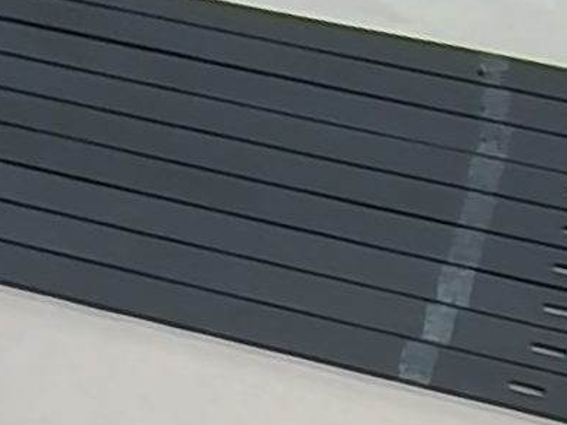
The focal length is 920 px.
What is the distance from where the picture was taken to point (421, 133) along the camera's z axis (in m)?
0.37

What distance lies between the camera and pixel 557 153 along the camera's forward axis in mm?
362

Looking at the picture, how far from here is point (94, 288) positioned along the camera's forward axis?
1.118 feet

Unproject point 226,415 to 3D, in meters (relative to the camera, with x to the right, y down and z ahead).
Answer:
(-0.020, 0.070, 0.317)

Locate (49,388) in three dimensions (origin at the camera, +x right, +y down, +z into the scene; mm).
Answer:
(-82, 61, 318)

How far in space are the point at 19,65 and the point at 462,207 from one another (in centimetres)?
19.5

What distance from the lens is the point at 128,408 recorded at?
0.32m

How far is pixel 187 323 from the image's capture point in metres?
0.34

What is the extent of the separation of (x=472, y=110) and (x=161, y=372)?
0.16 m

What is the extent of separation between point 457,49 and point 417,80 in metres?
0.02

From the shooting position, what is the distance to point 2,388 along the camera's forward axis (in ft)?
1.04

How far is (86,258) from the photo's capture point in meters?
0.35

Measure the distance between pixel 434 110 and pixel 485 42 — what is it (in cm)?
3.9

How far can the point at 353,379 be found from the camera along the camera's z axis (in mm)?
324

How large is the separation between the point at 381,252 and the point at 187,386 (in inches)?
3.49

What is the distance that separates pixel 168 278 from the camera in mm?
345

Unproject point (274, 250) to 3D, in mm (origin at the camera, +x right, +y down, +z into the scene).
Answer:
(-4, 15, 352)

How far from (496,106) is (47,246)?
18.6cm
